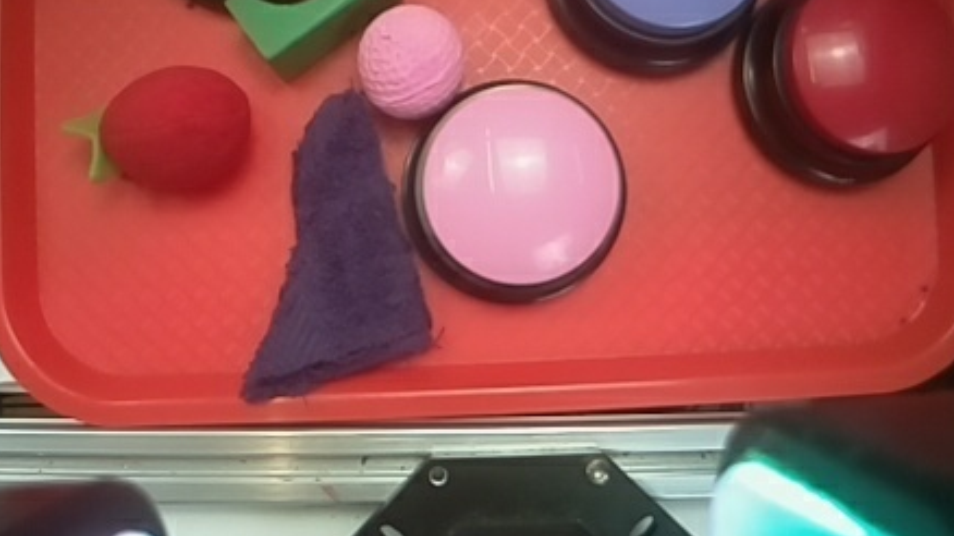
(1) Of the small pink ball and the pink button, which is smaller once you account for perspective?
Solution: The small pink ball
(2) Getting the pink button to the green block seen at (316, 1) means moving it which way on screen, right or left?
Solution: Left
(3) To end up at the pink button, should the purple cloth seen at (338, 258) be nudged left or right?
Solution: Right
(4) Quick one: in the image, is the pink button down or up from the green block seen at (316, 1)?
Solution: Down
